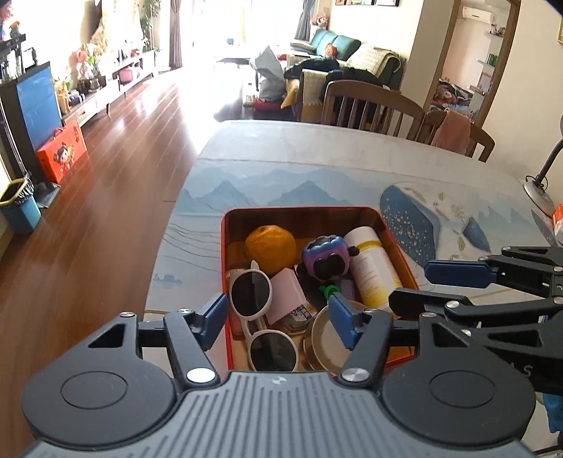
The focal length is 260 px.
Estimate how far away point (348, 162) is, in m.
0.494
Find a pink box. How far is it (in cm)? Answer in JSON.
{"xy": [287, 292], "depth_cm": 24.2}
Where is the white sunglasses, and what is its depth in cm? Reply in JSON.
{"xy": [262, 310], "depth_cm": 22.4}
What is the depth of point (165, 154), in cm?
183.4
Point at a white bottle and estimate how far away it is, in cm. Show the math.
Pixel: (372, 269)
Endpoints: (353, 277), (391, 261)
Size in pixels = sqrt((391 - 353)**2 + (277 - 261)**2) = 41 px
Physical size ~ 4.4 cm
Distance = focal length * physical size / size in pixels = 260 * 4.4 / 41 = 27.9 cm
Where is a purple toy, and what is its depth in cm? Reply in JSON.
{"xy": [325, 257], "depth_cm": 25.8}
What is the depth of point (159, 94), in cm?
281.5
